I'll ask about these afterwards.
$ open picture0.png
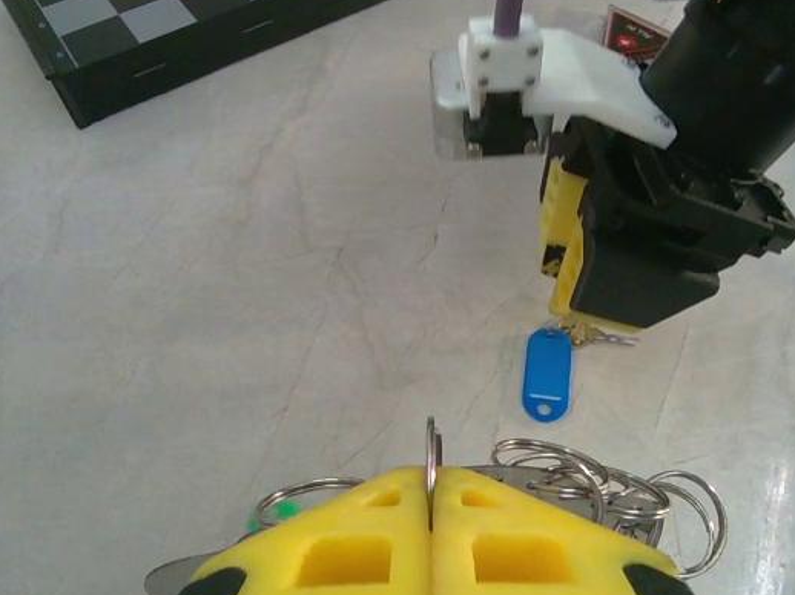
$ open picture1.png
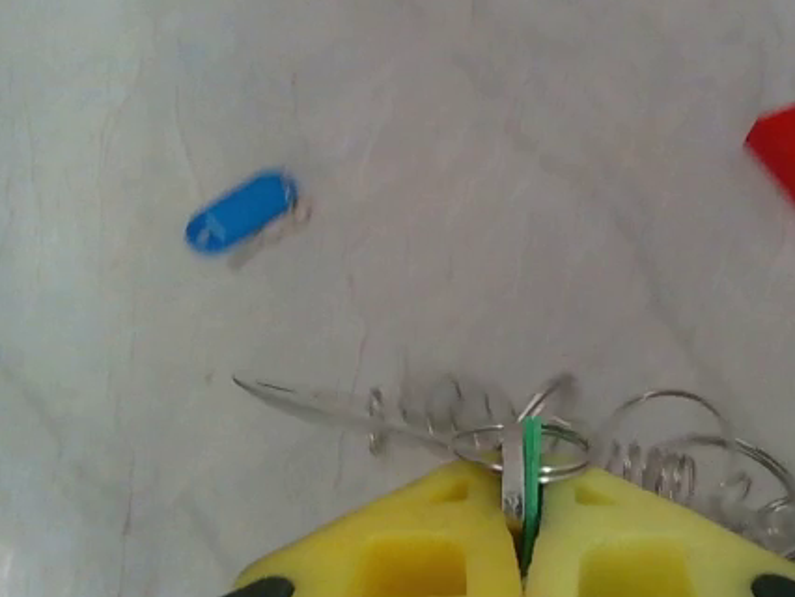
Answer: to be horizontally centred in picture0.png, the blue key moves left.
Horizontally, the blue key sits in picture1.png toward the left.
